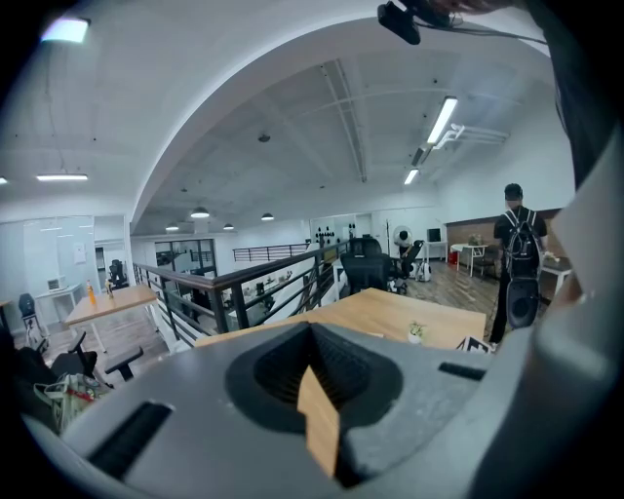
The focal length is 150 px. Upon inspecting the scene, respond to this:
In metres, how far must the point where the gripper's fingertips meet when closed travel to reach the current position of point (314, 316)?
0.747

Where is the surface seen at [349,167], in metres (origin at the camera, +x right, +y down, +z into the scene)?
(1.313, -2.752, 4.444)

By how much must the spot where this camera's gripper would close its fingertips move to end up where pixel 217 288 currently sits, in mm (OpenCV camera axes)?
(-507, 162, 592)

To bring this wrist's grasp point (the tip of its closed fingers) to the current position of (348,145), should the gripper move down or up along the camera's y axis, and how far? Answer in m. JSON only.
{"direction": "up", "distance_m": 2.746}

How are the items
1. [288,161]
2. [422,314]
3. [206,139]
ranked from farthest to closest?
1. [288,161]
2. [206,139]
3. [422,314]

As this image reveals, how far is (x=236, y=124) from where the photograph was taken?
213.7 centimetres

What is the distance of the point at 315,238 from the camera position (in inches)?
229.99

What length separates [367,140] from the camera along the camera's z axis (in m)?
2.819

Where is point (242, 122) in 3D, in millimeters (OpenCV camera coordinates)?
(-1295, -2426, 2123)

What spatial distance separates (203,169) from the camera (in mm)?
3345

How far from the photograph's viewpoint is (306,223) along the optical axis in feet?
18.836

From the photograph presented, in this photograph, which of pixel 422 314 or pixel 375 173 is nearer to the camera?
pixel 422 314

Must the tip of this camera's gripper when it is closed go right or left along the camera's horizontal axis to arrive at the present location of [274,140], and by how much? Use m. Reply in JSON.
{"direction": "left", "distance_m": 0.831}

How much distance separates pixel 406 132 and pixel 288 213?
480.0cm

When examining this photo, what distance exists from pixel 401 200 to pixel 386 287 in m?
4.784

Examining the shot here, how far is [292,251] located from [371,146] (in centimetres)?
451.2

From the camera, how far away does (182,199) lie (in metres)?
4.369

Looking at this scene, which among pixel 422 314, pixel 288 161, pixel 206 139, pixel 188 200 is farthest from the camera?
pixel 188 200

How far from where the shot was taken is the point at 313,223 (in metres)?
5.823

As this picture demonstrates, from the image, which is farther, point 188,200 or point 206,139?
point 188,200

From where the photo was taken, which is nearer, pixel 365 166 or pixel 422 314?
pixel 422 314

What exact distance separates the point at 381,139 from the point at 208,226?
7213 mm

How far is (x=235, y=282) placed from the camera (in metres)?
0.817

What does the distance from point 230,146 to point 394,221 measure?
219.32 inches

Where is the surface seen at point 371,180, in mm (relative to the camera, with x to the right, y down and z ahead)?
(2323, -2584, 4994)

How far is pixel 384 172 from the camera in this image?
4.660 meters

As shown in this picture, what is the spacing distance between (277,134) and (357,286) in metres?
3.345
